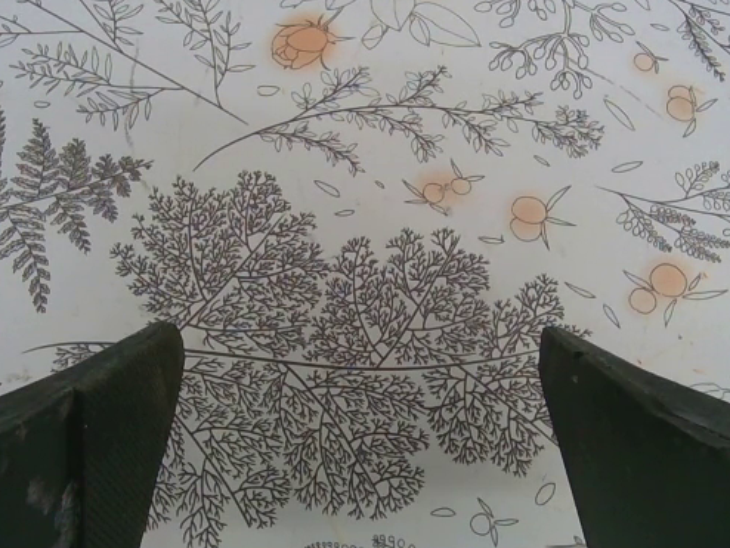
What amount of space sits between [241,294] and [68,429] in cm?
8.8

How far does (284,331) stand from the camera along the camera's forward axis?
0.17 metres

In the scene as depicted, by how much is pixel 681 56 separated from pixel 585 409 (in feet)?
0.47

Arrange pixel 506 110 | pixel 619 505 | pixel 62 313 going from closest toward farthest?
pixel 619 505 → pixel 62 313 → pixel 506 110

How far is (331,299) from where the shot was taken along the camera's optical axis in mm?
173

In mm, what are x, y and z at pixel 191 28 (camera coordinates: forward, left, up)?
(190, 58, 82)

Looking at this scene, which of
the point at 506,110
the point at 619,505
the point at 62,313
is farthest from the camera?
the point at 506,110

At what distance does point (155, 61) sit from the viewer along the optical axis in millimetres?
187

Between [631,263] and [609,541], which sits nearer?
[609,541]

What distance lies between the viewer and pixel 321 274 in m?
0.17

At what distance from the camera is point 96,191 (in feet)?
0.57

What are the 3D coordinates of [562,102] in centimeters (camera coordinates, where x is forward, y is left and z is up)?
(19.2, -6.6, 5.7)

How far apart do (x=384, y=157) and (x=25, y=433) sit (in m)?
0.13

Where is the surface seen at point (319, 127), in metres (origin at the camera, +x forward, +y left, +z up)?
(0.185, 0.015, 0.047)

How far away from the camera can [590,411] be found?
12.1 centimetres

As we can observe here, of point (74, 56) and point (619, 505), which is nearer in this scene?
point (619, 505)

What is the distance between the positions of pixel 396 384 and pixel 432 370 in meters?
0.01

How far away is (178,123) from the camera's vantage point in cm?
18.2

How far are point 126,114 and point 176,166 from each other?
0.03 metres

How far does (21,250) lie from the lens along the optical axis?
0.557 feet

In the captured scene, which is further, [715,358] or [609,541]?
[715,358]

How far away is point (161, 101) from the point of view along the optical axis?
18.3cm

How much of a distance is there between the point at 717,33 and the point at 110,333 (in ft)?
0.74
